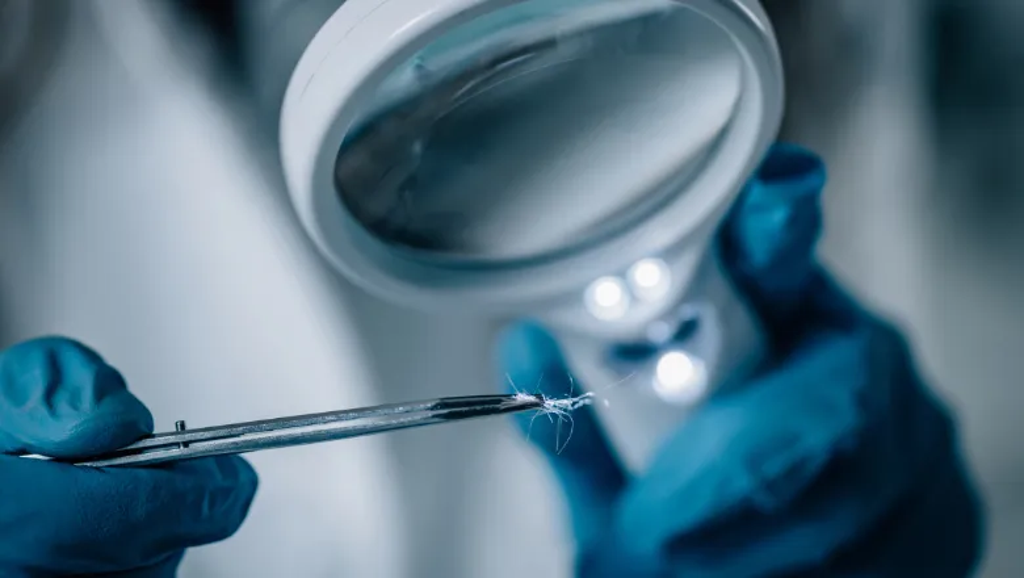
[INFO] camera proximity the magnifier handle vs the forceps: the forceps
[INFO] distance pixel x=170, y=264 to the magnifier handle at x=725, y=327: 13.4 cm
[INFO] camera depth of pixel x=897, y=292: 36.6 cm
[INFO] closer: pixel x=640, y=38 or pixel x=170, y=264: pixel x=640, y=38
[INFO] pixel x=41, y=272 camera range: 29.7 cm
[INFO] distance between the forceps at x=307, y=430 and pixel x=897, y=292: 21.8 cm
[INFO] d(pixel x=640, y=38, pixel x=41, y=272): 15.8 cm
